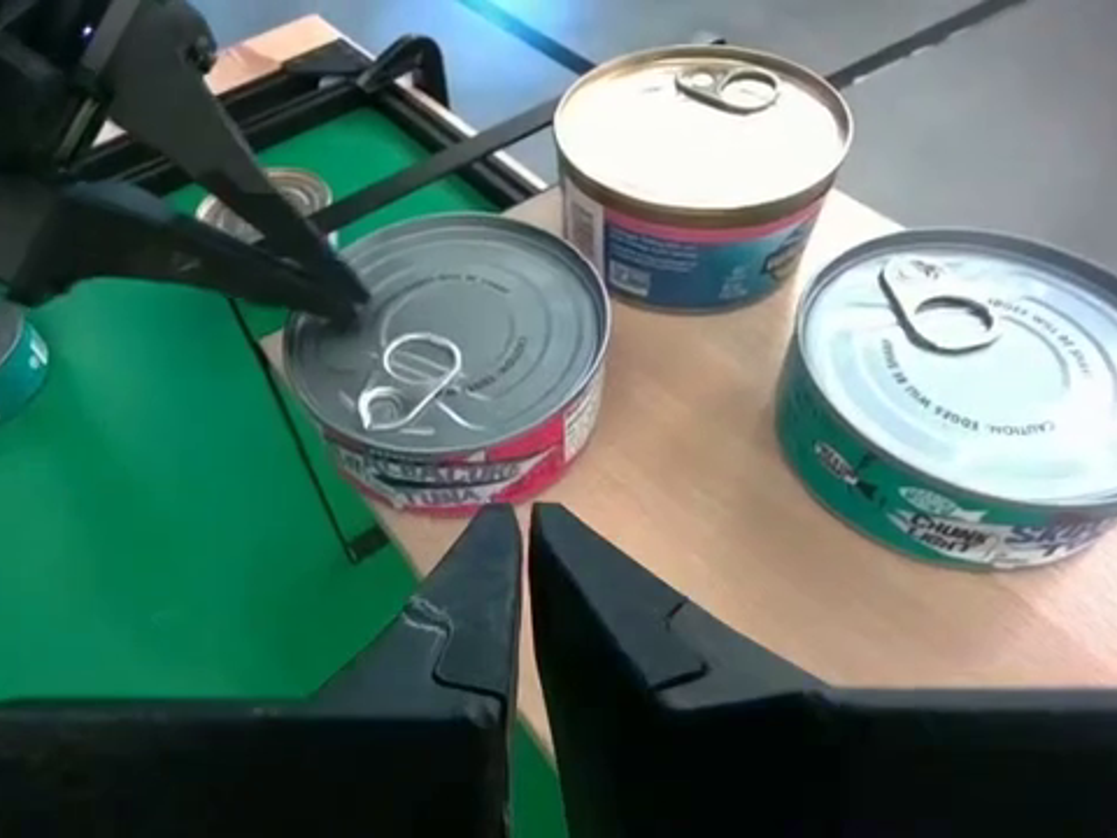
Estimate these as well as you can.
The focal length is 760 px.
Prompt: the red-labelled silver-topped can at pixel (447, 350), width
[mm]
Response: 83mm.

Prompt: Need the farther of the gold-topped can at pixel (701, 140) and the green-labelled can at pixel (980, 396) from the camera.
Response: The gold-topped can.

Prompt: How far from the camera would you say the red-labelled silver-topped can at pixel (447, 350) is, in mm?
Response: 194mm.

